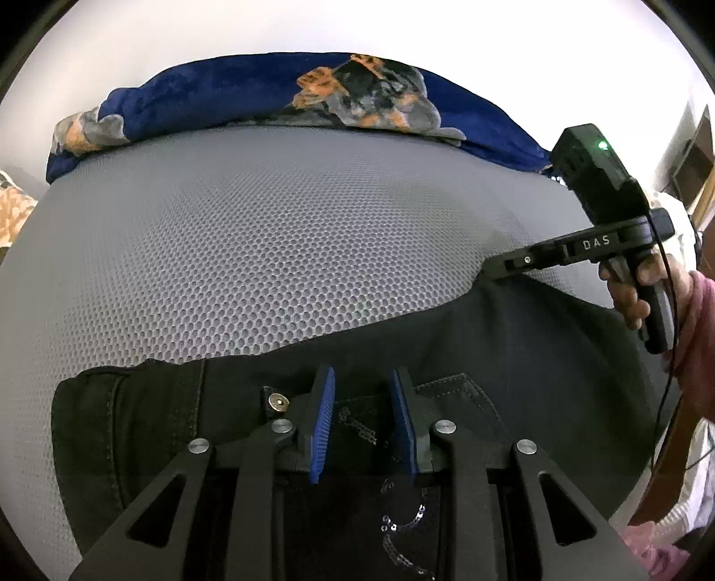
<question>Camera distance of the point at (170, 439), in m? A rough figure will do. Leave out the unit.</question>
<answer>0.09</answer>
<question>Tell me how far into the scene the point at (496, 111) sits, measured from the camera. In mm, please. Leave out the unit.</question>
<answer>370</answer>
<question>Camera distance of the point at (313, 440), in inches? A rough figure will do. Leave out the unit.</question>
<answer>3</answer>
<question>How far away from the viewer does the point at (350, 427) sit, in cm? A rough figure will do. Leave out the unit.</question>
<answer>12</answer>
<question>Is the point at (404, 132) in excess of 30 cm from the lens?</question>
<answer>yes</answer>
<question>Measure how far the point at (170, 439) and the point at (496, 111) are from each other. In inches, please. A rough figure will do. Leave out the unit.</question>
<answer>24</answer>
